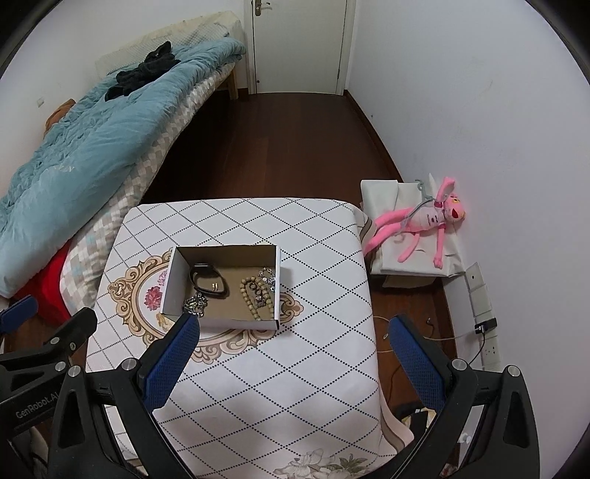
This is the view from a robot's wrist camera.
The range from the camera to the tabletop at x=258, y=387 is 0.300 meters.
A straight line from the tabletop at x=258, y=387 to the jewelry box at x=239, y=324 would be 0.106 meters long.
The front-to-back separation from the jewelry box at x=239, y=324 back to point x=353, y=153 is 1.004 meters.
The direct distance between point x=454, y=109 and point x=269, y=362 works out to 0.970 meters.
In terms of distance to the camera, between point x=276, y=221 and point x=269, y=362 the larger belongs to point x=276, y=221.
As for point x=454, y=109 and point x=149, y=275, the farther away is point x=454, y=109.
In camera coordinates, point x=483, y=215 has a depth of 0.532 meters.
